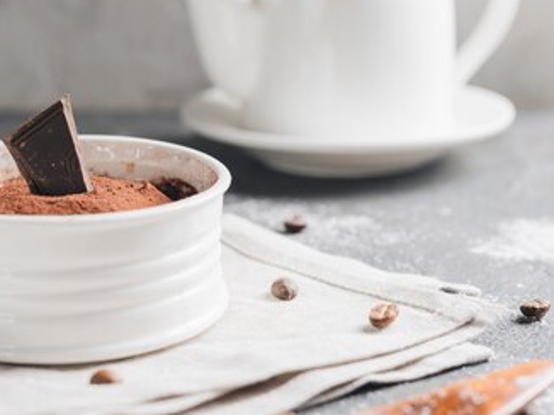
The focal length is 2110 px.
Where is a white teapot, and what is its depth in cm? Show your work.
Pixel: (345, 22)
Endpoints: (196, 29), (515, 12)
Size in the image = sqrt((515 - 196)^2 + (29 - 12)^2) = 319 px
Actual size ≈ 13.8 cm
Depth = focal length * actual size / size in the image = 2110 * 13.8 / 319 = 91.3 cm
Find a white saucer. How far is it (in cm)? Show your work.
Pixel: (349, 157)
Endpoints: (189, 126), (512, 119)
Size in the image = sqrt((512 - 189)^2 + (126 - 119)^2) = 323 px
Actual size ≈ 14.2 cm
Depth = focal length * actual size / size in the image = 2110 * 14.2 / 323 = 92.8 cm
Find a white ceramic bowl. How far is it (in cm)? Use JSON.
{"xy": [56, 259], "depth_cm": 69.4}
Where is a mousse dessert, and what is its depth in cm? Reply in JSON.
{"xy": [60, 177], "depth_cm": 73.2}
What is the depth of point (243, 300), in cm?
75.5
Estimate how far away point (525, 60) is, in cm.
106.8
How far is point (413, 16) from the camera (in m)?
0.904
